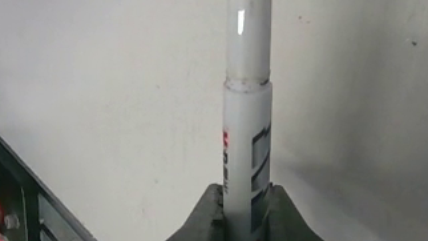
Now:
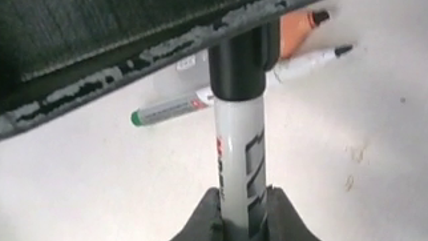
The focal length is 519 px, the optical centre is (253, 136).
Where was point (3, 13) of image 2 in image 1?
out of view
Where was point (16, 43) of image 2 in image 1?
out of view
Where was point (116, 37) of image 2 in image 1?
out of view
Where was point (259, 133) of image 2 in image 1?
moved
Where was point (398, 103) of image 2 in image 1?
out of view
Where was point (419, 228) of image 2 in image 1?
out of view
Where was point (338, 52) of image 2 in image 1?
out of view
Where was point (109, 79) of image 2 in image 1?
moved
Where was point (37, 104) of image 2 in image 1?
moved
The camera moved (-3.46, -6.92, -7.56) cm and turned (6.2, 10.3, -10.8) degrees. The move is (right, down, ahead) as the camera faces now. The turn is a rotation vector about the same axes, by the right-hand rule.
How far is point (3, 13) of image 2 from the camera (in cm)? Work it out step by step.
Same point in image 1: out of view, so can't triangulate
Depth ≈ 7.2 cm
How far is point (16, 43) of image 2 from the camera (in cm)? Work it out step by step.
Same point in image 1: out of view, so can't triangulate
Depth ≈ 7.4 cm
